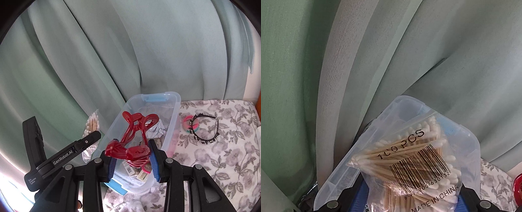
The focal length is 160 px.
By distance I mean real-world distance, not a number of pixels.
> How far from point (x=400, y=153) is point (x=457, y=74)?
About 32.3 cm.
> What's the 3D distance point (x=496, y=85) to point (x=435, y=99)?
About 17.4 cm.
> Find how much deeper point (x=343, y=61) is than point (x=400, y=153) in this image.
About 9.4 cm.
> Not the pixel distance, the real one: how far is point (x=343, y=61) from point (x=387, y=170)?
About 15.8 cm.
